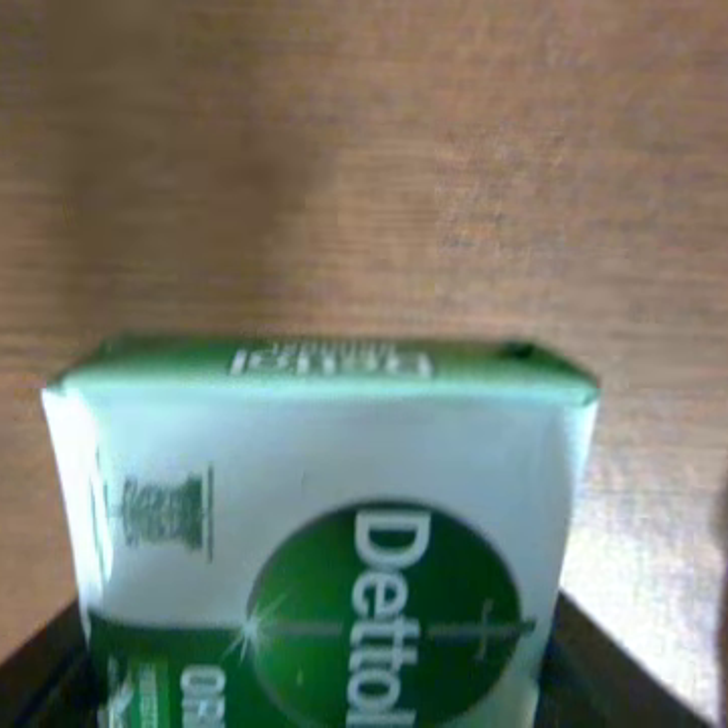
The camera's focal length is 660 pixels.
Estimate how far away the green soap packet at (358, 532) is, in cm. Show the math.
Real size ≈ 5.0 cm
Opposite edges: (71, 532), (567, 532)
Apparent size = 567 - 71 = 496 px
Distance = focal length × real size / apparent size = 660 × 5.0 / 496 = 6.7 cm
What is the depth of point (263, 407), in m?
0.063
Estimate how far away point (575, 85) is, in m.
0.147
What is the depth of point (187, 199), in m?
0.157
